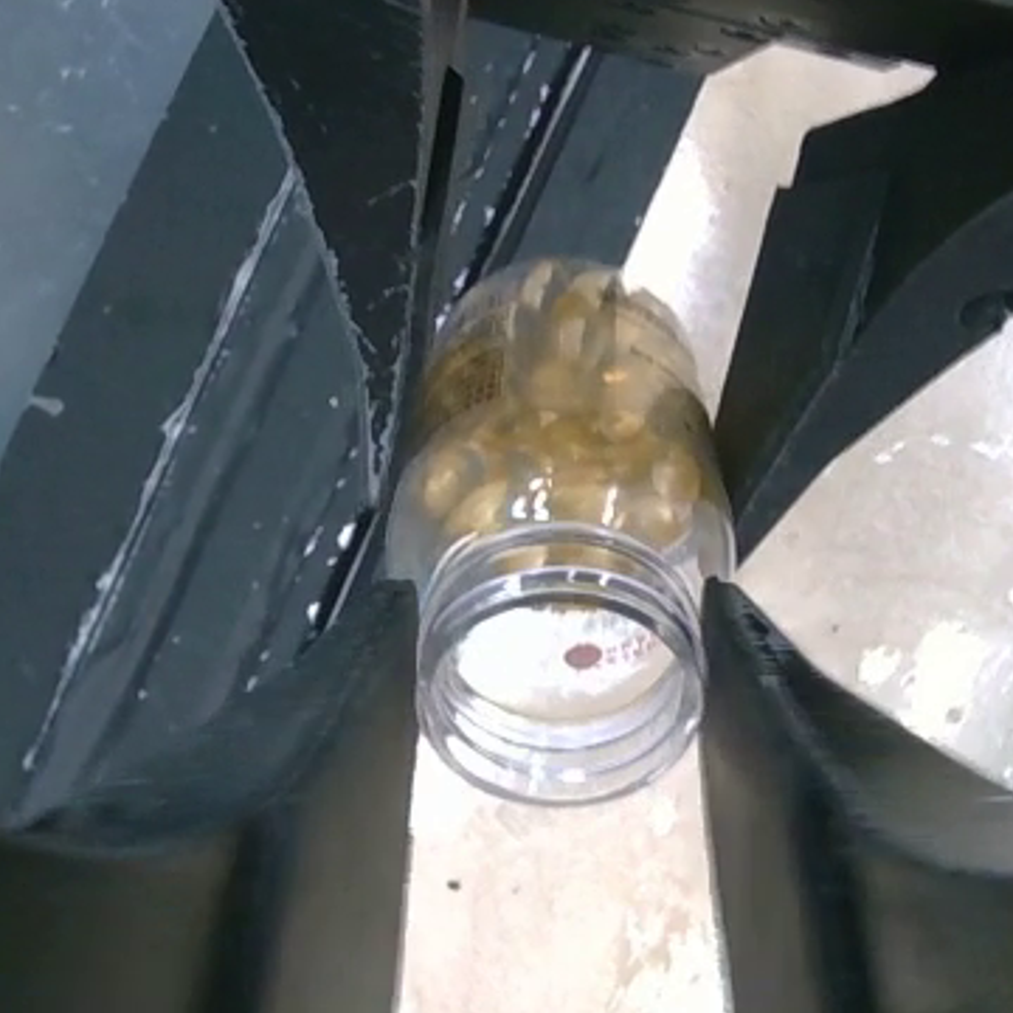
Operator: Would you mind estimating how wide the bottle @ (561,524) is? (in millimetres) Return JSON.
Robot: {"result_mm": 49}
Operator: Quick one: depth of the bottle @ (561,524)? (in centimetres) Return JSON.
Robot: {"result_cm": 13.8}
